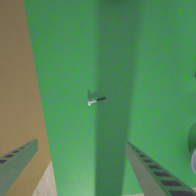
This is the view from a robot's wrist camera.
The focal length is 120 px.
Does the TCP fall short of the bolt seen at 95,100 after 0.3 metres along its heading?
Nope.
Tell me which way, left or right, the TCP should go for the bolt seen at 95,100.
right
